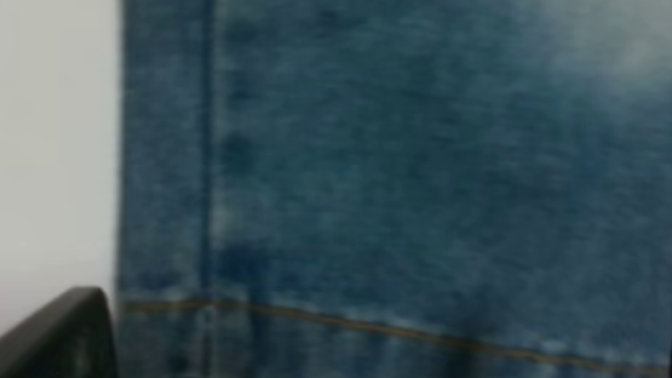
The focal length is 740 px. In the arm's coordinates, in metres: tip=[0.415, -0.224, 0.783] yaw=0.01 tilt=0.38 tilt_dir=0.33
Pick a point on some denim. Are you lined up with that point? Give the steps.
Denim: pixel (438, 91)
Going straight down, the gripper lands at: (317, 248)
Offset right in the picture: about 0.025 m
Offset up in the picture: about 0.032 m
Picture right, in the arm's axes = (cos(yaw), sin(yaw)) = (cos(0.01), sin(0.01)) = (1.000, 0.010)
Picture up, in the arm's axes = (-sin(yaw), cos(yaw)) = (-0.010, 1.000)
Move = offset right * picture right + offset up * picture up = 0.025 * (1.000, 0.010) + 0.032 * (-0.010, 1.000) = (0.025, 0.032) m
New position = tip + move = (0.415, -0.224) + (0.025, 0.032) = (0.440, -0.192) m
Distance to move = sqrt(0.025^2 + 0.032^2) = 0.041 m
Lined up (within 0.02 m)? 0.041 >= 0.02, so no
